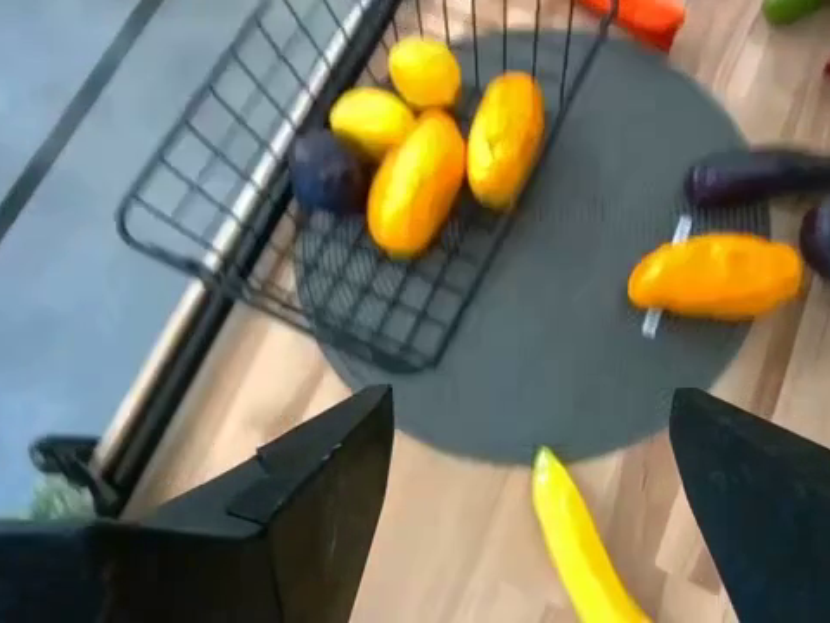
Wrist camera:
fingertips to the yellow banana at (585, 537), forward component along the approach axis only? About 7.3in, forward only.
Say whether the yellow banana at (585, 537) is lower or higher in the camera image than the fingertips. In the camera image, the yellow banana at (585, 537) appears lower than the fingertips.
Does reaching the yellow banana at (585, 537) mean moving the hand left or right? It's right for the yellow banana at (585, 537).
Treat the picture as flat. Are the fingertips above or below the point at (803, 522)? In the picture, the fingertips are above the point at (803, 522).
